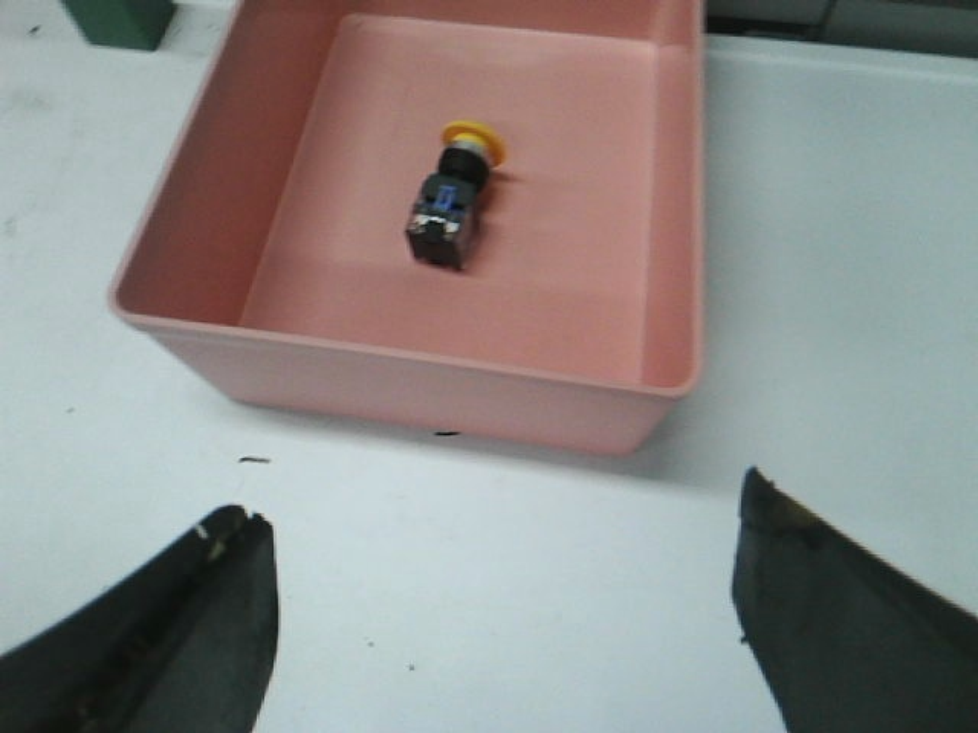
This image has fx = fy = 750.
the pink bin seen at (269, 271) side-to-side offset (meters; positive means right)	-0.126
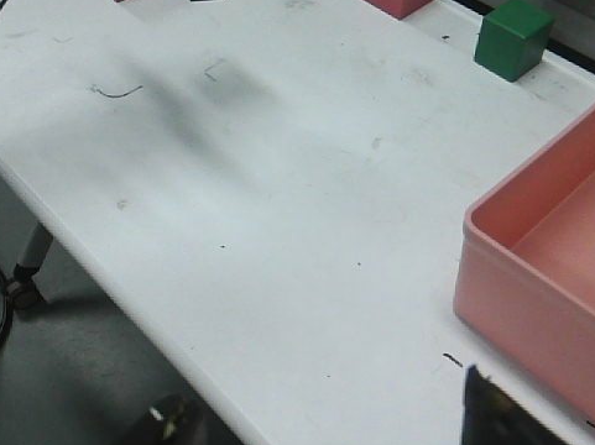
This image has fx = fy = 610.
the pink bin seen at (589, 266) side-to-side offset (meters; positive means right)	0.198
